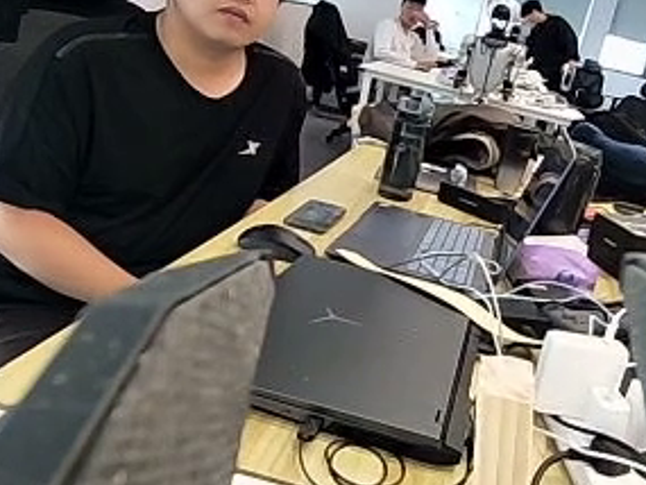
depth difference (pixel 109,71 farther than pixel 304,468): 20.2 inches
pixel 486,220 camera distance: 54.7 inches
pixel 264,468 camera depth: 21.4 inches
